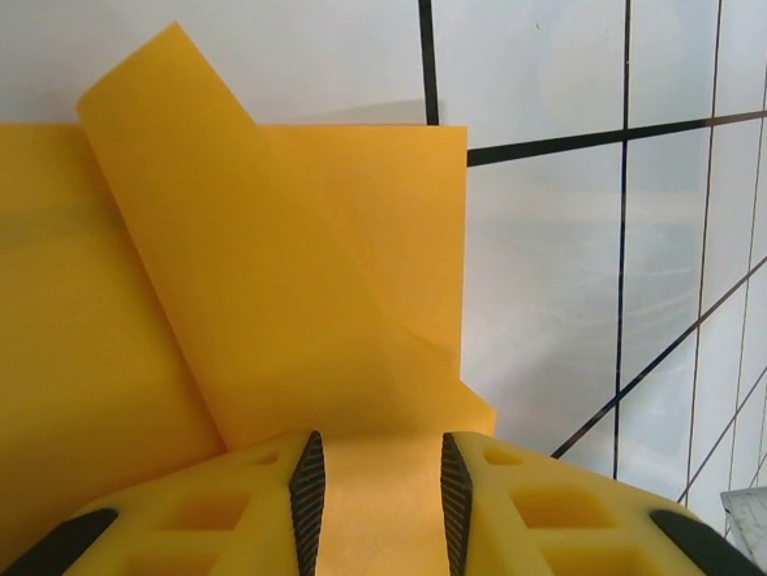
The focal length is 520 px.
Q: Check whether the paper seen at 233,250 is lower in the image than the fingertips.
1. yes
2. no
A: 2
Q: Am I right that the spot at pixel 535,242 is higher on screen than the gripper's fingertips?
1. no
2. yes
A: 2
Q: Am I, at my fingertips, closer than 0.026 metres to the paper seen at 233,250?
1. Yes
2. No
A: 2
